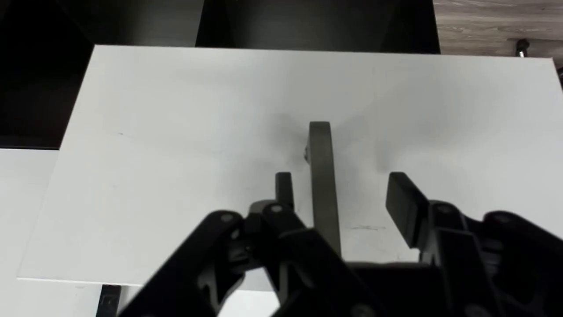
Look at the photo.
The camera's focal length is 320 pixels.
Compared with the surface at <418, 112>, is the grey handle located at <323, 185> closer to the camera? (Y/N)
Y
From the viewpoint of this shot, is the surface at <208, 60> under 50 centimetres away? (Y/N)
Y
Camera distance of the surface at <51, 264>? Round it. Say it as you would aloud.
eighteen centimetres
